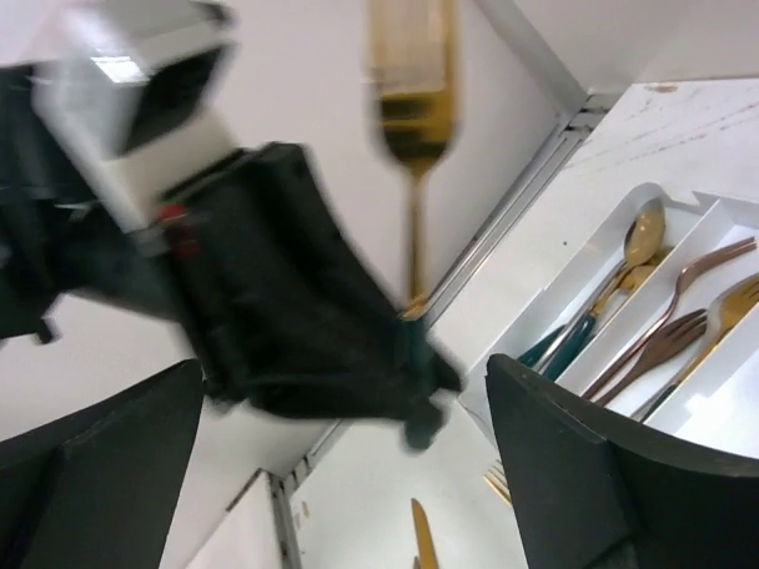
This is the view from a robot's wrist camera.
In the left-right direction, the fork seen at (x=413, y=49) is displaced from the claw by nineteen millimetres right.
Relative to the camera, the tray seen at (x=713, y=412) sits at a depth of three hundred twenty-six millimetres.
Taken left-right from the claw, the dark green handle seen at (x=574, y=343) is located one hundred ninety-one millimetres right.
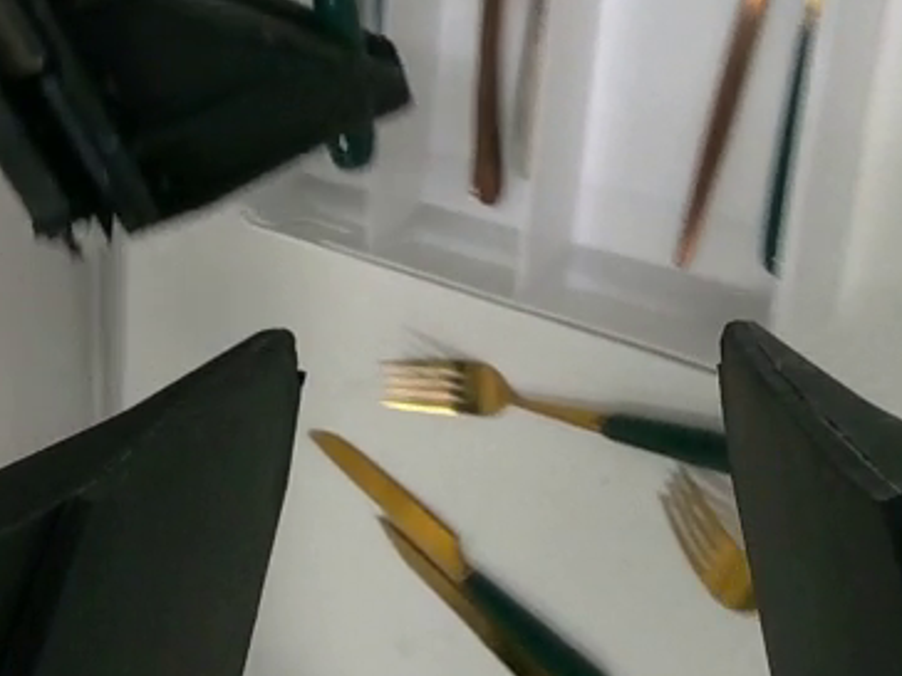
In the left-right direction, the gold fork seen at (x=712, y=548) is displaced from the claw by sixty-seven millimetres right.
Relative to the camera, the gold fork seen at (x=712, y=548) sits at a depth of three hundred fifty-six millimetres.
